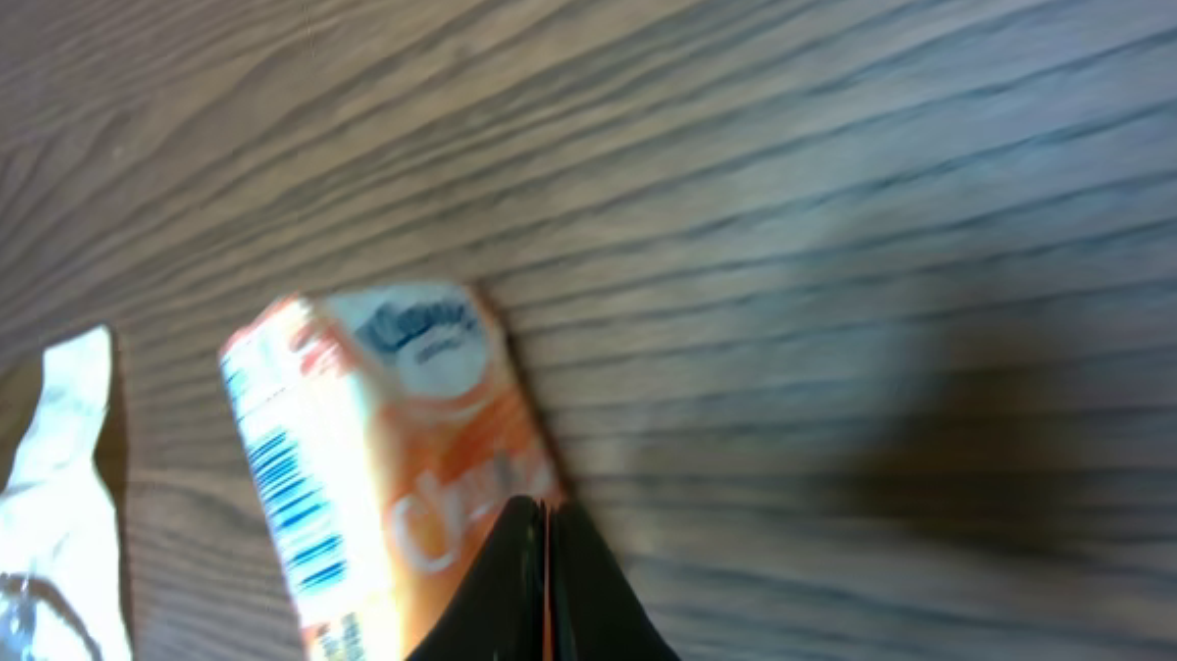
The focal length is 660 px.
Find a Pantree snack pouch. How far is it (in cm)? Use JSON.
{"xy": [392, 443], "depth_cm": 10.0}
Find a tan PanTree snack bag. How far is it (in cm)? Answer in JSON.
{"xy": [13, 537], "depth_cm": 20.5}
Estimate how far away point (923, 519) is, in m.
0.105
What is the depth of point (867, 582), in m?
0.108
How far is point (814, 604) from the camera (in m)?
0.112
